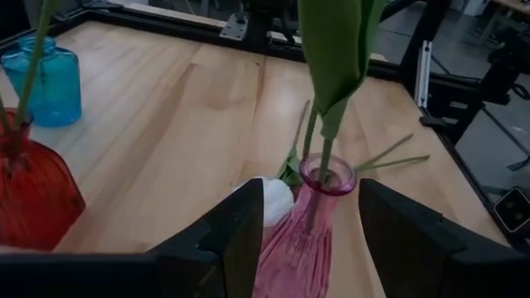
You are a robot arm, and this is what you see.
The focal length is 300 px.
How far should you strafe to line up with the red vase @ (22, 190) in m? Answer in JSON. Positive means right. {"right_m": -0.212}
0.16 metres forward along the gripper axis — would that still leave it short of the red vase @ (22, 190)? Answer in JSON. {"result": false}
